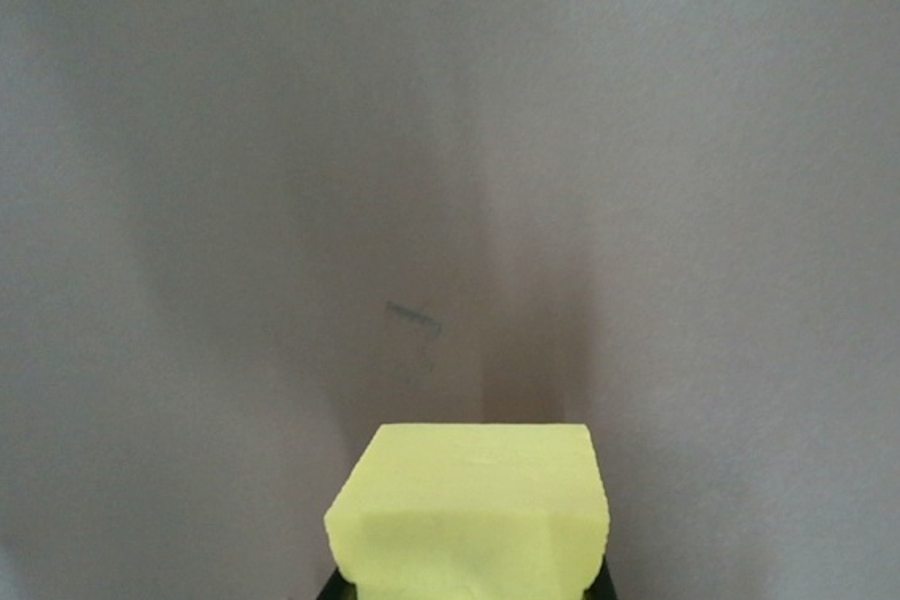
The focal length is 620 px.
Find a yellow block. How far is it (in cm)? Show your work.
Location: (467, 527)
Opposite edges: (356, 584), (588, 584)
Size in the image = 588 − 356 = 232 px
Physical size ≈ 5.3 cm
Depth = focal length × physical size / size in the image = 620 × 5.3 / 232 = 14.2 cm
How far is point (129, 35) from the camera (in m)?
0.194
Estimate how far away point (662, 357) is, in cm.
20.3
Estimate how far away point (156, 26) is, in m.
0.193
